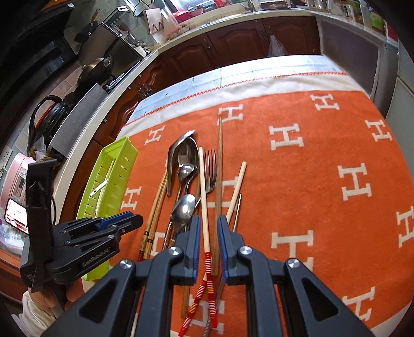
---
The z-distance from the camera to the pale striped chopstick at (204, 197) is 196 mm.
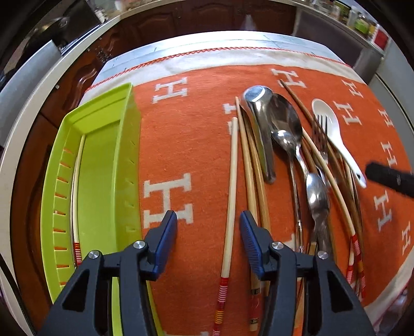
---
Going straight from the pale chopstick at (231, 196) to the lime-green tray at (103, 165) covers 144 mm.
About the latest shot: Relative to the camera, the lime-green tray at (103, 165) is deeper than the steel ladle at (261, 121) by 21 mm.
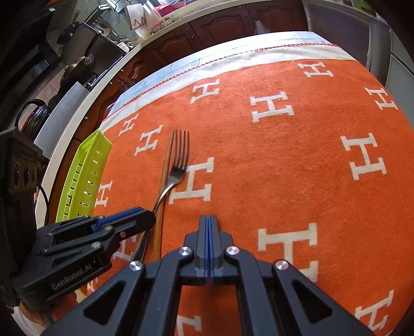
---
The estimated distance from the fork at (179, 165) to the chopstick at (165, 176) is 19 mm.
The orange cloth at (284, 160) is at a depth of 123 mm.
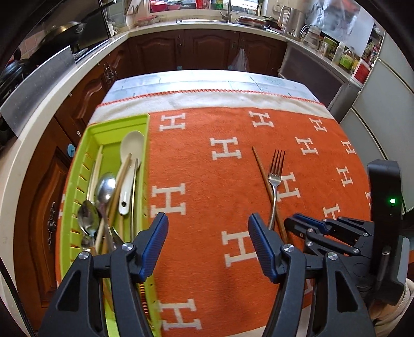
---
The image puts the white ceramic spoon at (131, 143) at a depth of 218 mm.
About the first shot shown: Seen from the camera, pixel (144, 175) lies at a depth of 281 mm.
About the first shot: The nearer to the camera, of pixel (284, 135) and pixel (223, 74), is pixel (284, 135).
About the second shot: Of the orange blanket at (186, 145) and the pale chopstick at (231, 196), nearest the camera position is the pale chopstick.
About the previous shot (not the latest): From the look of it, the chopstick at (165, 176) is 171 mm from the camera.
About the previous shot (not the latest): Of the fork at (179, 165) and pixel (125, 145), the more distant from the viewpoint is pixel (125, 145).
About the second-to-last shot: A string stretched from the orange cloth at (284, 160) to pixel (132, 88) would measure 542 mm.
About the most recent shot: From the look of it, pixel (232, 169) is 233 mm from the camera.
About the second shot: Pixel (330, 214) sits 115 mm from the camera.
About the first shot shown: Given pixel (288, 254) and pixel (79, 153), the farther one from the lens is pixel (79, 153).
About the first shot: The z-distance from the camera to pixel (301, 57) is 282 mm.
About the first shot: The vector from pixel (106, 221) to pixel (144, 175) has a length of 126 mm.
